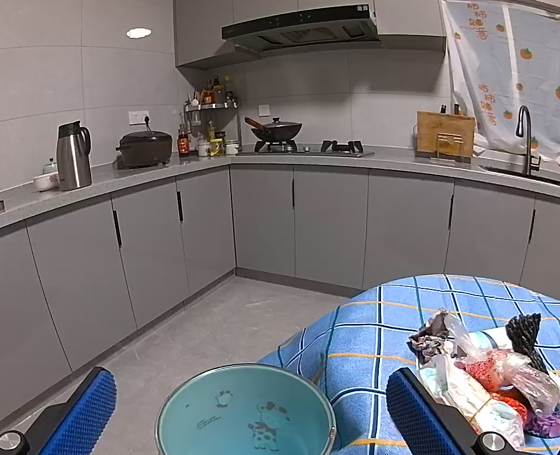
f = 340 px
Verify: the spot at pixel (101, 319) has smaller depth from the camera than the spot at pixel (290, 331).
Answer:
Yes.
Give an estimate of the distance between the spot at pixel (101, 319) and the spot at pixel (105, 252).
Answer:
Straight line: 0.3 m.
hey which is further back, the spot at pixel (120, 166) or the spot at pixel (105, 442)
Answer:
The farther one is the spot at pixel (120, 166).
